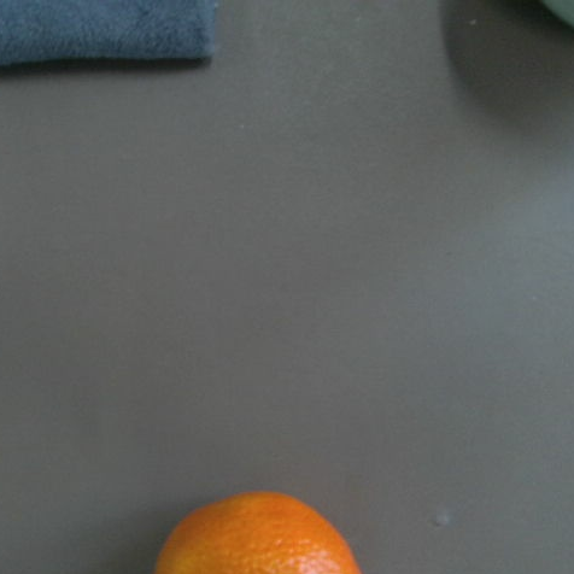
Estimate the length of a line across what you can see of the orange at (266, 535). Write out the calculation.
Real span ~ 5.9 cm
Edges: (170, 535), (340, 535)
Apparent span = 340 - 170 = 170 px
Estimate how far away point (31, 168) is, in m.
0.241
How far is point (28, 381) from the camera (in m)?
0.232
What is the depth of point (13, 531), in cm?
22.6
